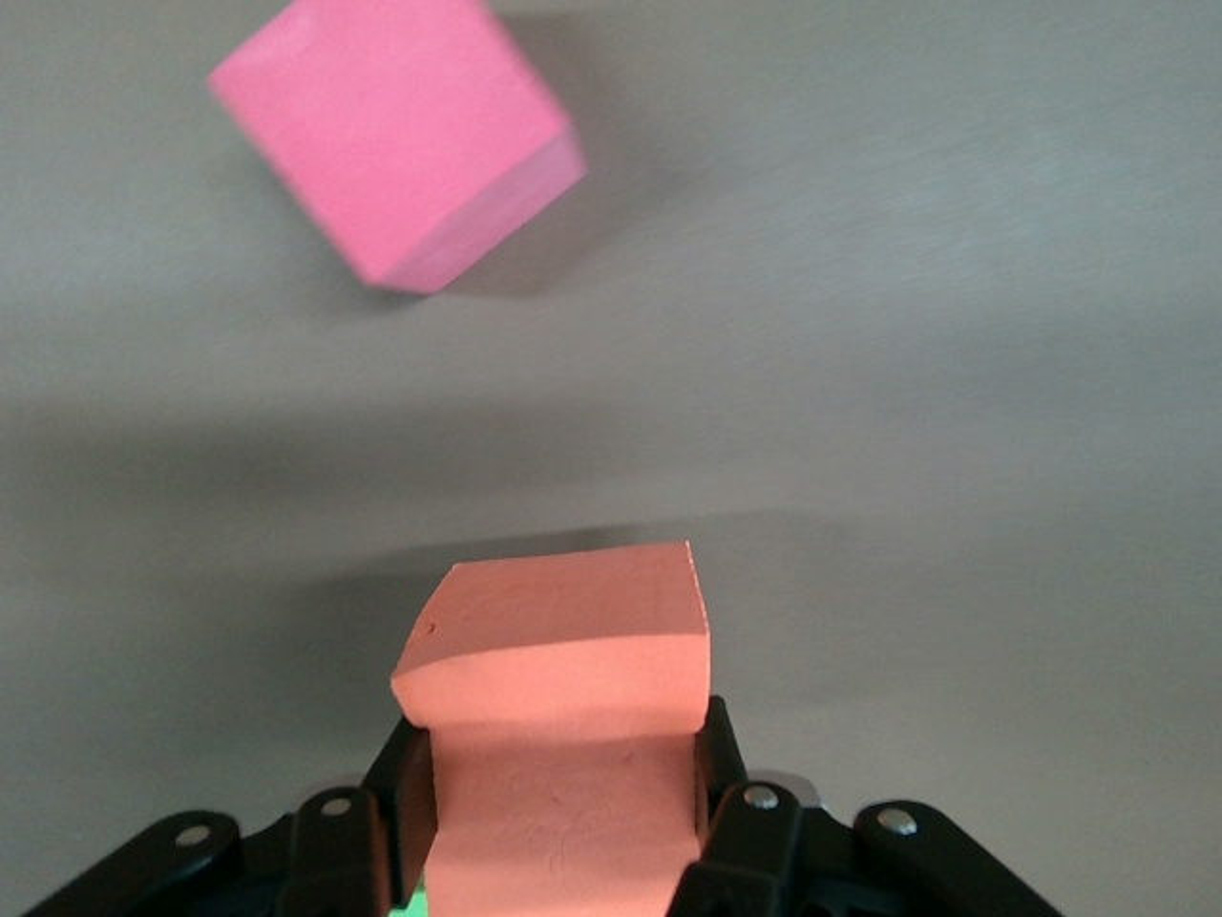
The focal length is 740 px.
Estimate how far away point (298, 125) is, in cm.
16.7
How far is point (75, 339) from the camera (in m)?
0.236
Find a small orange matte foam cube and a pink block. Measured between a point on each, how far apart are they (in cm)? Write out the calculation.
Small orange matte foam cube: pixel (554, 673), depth ≈ 13.5 cm
Pink block: pixel (413, 132), depth ≈ 16.7 cm
Offset across the image ≈ 11.9 cm
Depth offset = 16.7 - 13.5 = 3.2 cm
Distance = √(offset across the image² + depth offset²) = √(11.9² + 3.2²) = 12.3 cm
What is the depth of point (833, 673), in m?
0.250
